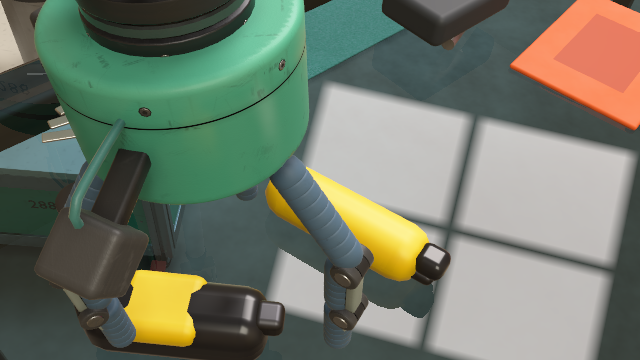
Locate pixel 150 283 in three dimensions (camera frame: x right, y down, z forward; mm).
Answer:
(-118, 72, 426)

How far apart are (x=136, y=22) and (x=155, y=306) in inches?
10.35

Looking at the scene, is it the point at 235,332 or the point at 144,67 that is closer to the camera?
the point at 144,67

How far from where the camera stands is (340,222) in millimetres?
272

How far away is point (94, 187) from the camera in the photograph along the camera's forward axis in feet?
0.852

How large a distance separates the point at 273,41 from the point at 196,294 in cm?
25.7

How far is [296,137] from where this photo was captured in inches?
9.88

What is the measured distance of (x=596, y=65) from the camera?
2.310ft

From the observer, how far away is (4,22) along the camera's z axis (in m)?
1.381

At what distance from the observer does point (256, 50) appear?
0.208 metres

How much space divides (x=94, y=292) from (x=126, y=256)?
15mm

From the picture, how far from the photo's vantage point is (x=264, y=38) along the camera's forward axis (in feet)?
0.697

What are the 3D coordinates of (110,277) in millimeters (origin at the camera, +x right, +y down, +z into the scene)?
(-67, 31, 194)

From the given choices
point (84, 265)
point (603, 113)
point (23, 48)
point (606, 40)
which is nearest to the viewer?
point (84, 265)

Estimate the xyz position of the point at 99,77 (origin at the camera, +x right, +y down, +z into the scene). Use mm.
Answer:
(-72, -34, 200)

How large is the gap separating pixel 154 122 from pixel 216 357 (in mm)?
261

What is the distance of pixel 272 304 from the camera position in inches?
16.73

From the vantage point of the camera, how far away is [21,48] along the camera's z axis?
3.813 ft

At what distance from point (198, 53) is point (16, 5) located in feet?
3.373

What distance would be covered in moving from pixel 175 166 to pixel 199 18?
5.4cm

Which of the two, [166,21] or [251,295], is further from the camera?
[251,295]

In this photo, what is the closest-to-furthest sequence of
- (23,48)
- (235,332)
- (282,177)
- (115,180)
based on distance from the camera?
(115,180), (282,177), (235,332), (23,48)

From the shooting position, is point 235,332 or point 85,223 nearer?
point 85,223
